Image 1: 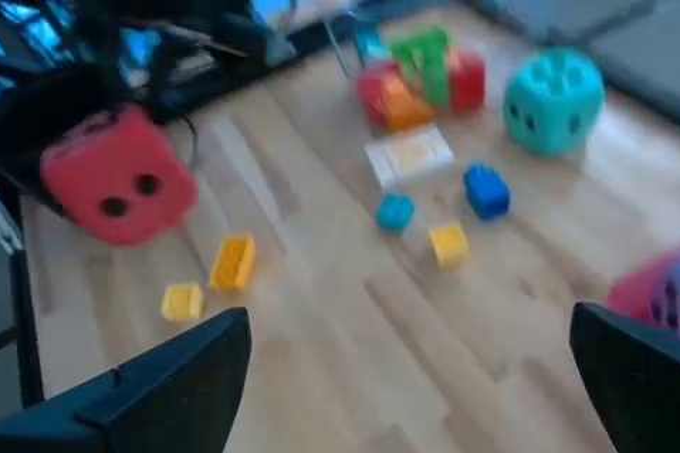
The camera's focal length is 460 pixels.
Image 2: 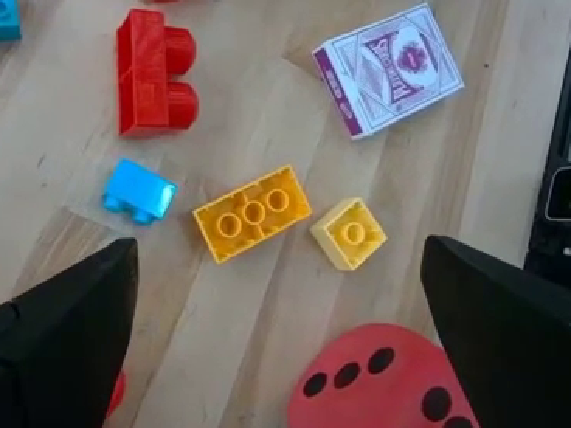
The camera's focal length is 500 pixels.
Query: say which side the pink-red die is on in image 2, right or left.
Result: Right
